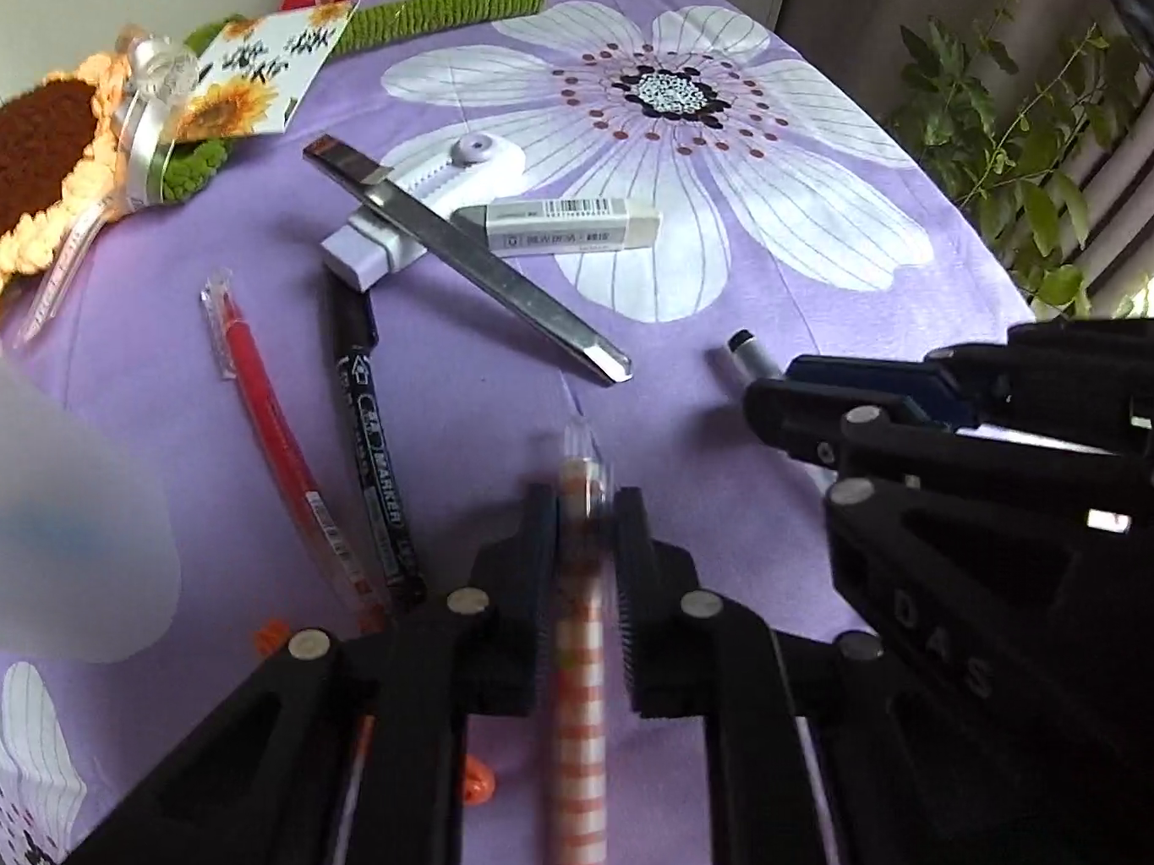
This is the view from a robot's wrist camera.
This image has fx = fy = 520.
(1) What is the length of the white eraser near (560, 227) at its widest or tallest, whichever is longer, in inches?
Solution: 2.3in.
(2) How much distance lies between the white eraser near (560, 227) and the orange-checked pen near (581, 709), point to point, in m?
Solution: 0.133m.
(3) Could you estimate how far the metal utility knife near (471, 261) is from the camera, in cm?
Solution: 14.1cm.
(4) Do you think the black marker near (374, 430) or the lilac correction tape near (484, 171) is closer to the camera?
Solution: The black marker.
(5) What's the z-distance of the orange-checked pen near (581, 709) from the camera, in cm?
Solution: 9.9cm.
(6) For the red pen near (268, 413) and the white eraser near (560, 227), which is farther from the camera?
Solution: The white eraser.
